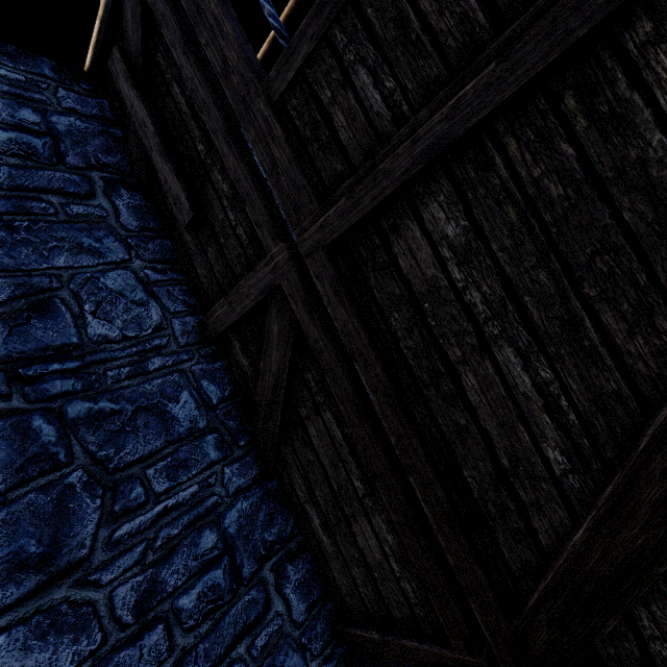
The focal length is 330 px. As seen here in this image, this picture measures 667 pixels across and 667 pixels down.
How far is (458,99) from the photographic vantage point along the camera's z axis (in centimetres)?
147

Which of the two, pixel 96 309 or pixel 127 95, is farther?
pixel 127 95

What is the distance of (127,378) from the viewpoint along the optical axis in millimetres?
2502

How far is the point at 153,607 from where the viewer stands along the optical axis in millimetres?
2098

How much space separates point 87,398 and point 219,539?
1396 millimetres

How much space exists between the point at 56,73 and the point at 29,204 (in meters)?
1.59

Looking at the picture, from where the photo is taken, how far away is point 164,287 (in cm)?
300

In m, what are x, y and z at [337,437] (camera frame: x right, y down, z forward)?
(0.03, 0.76, 2.46)

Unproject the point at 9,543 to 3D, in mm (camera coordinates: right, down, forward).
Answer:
(-1741, 1130, 1794)

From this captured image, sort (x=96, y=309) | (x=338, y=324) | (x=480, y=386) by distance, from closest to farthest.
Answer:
(x=480, y=386), (x=338, y=324), (x=96, y=309)

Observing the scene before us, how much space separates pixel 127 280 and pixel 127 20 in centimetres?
216

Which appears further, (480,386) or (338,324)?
(338,324)

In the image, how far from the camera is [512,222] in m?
1.52

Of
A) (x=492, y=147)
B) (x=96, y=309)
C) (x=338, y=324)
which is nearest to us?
(x=492, y=147)

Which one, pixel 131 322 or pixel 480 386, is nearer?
pixel 480 386

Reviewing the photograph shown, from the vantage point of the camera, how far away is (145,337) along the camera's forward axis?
2.71 m

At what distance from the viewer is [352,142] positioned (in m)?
1.85

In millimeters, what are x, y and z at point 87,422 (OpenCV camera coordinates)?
(-1647, 595, 2229)

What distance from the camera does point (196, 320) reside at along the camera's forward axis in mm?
3090

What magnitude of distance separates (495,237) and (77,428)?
2734 mm

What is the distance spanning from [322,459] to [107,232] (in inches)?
103

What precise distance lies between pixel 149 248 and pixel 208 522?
7.81 ft

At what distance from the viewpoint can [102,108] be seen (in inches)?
129
